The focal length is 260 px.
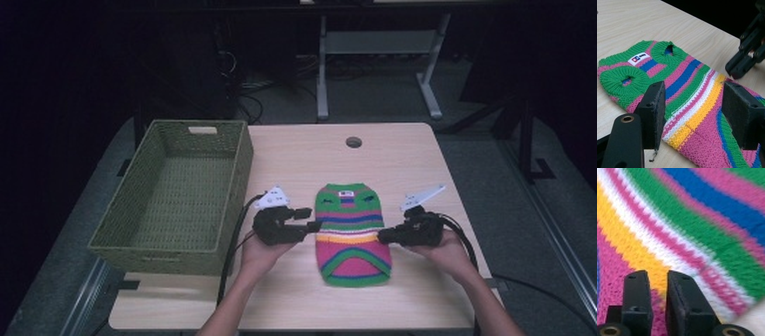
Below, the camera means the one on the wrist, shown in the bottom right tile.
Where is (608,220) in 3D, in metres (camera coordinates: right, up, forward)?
(-0.045, 0.020, 0.154)

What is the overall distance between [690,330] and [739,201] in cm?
8.3

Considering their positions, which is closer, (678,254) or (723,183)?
(678,254)

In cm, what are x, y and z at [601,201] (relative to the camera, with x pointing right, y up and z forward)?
(-5.2, 3.3, 16.2)

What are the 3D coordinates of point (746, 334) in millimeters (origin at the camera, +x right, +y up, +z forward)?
(17, -22, 70)

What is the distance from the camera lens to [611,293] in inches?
4.67

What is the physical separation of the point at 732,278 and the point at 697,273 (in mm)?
15

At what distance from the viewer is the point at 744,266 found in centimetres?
11.0

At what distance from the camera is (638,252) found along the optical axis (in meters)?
0.13

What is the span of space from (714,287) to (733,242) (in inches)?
0.89

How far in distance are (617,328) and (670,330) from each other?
2.8cm

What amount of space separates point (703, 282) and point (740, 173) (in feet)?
0.24

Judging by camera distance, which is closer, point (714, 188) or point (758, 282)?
point (758, 282)

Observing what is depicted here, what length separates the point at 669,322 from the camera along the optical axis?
9.3 centimetres

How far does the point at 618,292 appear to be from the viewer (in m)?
0.12

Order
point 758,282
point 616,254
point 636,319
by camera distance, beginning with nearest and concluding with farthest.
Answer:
point 636,319, point 758,282, point 616,254

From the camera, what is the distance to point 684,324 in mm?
72

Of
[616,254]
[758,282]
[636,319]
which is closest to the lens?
[636,319]

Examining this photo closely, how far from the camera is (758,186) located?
0.459 feet

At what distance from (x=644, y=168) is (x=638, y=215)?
39 mm

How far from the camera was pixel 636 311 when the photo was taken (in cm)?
7.2

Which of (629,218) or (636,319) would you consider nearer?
(636,319)

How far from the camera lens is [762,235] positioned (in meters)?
0.12
